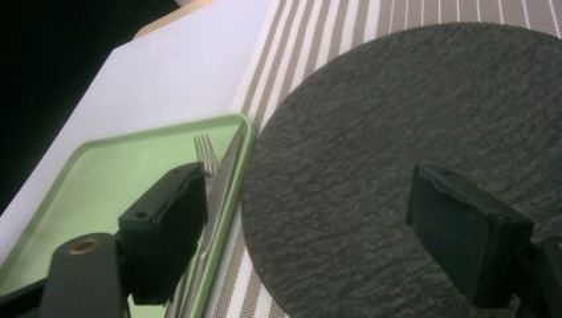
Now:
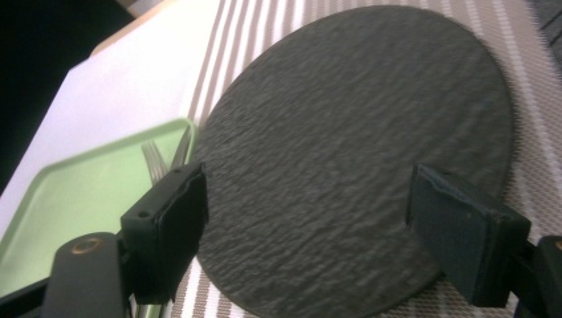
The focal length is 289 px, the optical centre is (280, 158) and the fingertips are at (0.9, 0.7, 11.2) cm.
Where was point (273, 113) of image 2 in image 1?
[343, 123]
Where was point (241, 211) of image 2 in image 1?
[304, 222]
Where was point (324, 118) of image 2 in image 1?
[404, 136]
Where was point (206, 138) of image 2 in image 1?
[266, 139]
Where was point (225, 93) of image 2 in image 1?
[291, 95]
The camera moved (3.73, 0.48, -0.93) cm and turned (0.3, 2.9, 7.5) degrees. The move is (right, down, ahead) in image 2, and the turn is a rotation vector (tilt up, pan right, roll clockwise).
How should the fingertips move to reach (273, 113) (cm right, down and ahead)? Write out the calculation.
Same point in image 1: (343, 123)
Lens distortion: small
Corrected for the turn = (343, 123) rotated by (-0.3, -2.9, -7.5) degrees = (323, 118)
Parallax in x = 323 - 273 = 50 px
Pixels from centre = 323 - 280 = 43 px
Depth = (focal length · move right - pixels from centre · move ahead) / parallax = (289 · 3.73 - 43 · (-0.93)) / 50 = (1077.97 - (-39.99)) / 50 = 1117.96 / 50 = 22.4 cm
Right of the camera = (x - centre x) · depth / focal length = (273 - 280) · 22.4 / 289 = -0.5 cm
Down from the camera = (y - centre y) · depth / focal length = (113 - 158) · 22.4 / 289 = -3.5 cm
From the fingertips = (right, down, depth) - fingertips = (-0.5, -3.5, 22.4) - (0.9, 0.7, 11.2) = (-1.4, -4.2, 11.2) cm
Would closing now pinch that exact spot? no
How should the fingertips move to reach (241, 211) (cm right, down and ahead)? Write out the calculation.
Same point in image 1: (304, 222)
Lens distortion: small
Corrected for the turn = (304, 222) rotated by (-0.3, -2.9, -7.5) degrees = (298, 221)
Parallax in x = 298 - 241 = 57 px
Pixels from centre = 298 - 280 = 18 px
Depth = (focal length · move right - pixels from centre · move ahead) / parallax = (289 · 3.73 - 18 · (-0.93)) / 57 = (1077.97 - (-16.74)) / 57 = 1094.71 / 57 = 19.2 cm
Right of the camera = (x - centre x) · depth / focal length = (241 - 280) · 19.2 / 289 = -2.6 cm
Down from the camera = (y - centre y) · depth / focal length = (211 - 158) · 19.2 / 289 = 3.5 cm
From the fingertips = (right, down, depth) - fingertips = (-2.6, 3.5, 19.2) - (0.9, 0.7, 11.2) = (-3.5, 2.8, 8.0) cm
Would closing now pinch that exact spot? no
